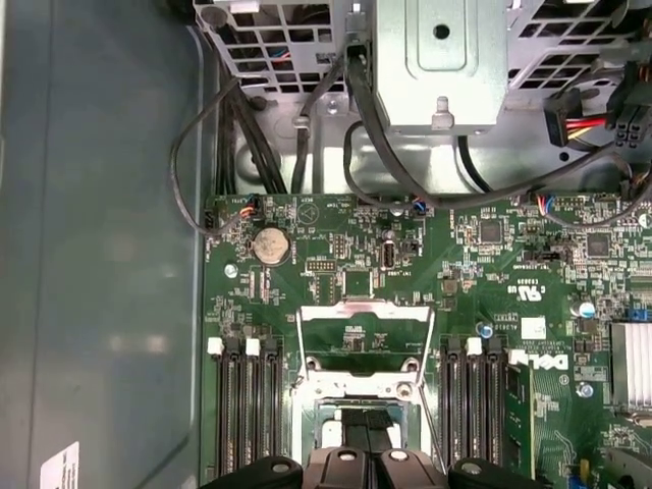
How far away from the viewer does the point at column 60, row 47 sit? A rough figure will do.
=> The camera is 0.12 meters from the point at column 60, row 47.
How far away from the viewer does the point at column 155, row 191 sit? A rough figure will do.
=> The camera is 0.18 meters from the point at column 155, row 191.
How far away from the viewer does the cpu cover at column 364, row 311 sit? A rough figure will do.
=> The camera is 0.22 meters from the cpu cover at column 364, row 311.
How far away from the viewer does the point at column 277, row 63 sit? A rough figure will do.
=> The camera is 0.21 meters from the point at column 277, row 63.
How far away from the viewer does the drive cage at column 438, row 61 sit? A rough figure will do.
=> The camera is 0.15 meters from the drive cage at column 438, row 61.
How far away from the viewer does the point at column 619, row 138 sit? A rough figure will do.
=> The camera is 0.14 meters from the point at column 619, row 138.
